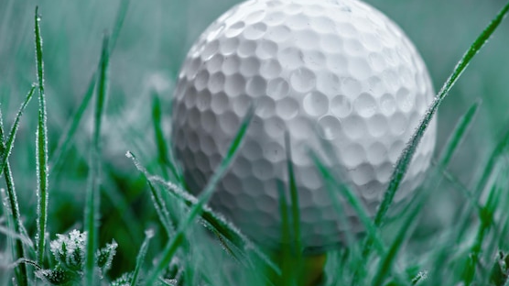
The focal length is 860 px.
- If I'm looking through this camera, how far away is the surface at (x=200, y=94)?
- 14.7 cm
- If I'm looking through this camera, how far away is the white golf ball near (x=307, y=102)?
- 13.7 cm
- If I'm looking through this camera, how far away is the green grass blade near (x=41, y=148)?
- 12.8 cm
